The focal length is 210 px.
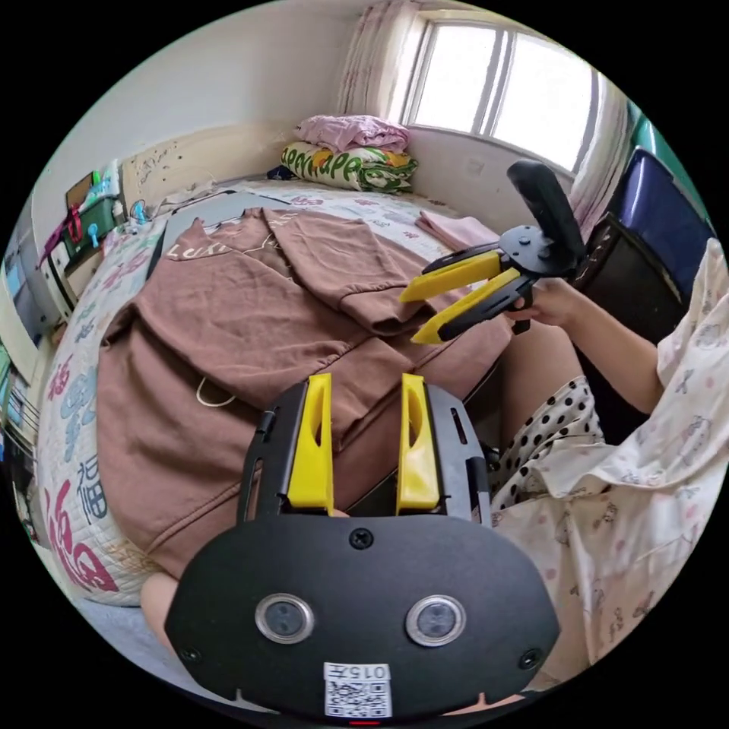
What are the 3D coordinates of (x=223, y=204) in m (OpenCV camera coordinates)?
(-0.734, -0.844, 0.781)

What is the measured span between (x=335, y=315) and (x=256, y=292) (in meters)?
0.155

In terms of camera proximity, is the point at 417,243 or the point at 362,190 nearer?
the point at 417,243

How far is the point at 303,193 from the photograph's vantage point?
97.8 centimetres

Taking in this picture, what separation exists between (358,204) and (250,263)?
783mm

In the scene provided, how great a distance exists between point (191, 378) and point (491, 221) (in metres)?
1.810

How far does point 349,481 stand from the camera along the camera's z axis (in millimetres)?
183

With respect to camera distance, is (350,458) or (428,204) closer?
(350,458)

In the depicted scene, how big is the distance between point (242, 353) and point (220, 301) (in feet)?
0.463

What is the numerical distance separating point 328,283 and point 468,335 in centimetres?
25.7

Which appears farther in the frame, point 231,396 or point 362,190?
point 362,190

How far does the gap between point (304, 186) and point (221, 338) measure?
1.568 metres

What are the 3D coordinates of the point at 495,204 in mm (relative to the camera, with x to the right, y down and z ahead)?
(909, -1126, 1079)

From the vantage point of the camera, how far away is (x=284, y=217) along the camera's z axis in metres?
0.565

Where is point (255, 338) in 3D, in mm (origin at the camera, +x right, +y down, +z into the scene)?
(-151, -37, 272)

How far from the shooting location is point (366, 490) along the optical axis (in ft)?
0.601

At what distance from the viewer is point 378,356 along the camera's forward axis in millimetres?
273

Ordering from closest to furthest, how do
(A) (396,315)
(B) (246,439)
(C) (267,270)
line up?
(B) (246,439), (A) (396,315), (C) (267,270)

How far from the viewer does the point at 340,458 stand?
0.630 feet

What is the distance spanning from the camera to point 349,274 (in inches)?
15.48

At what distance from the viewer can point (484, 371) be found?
0.295 m

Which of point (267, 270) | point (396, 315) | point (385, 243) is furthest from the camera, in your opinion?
point (385, 243)

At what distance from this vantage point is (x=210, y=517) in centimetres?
13.5
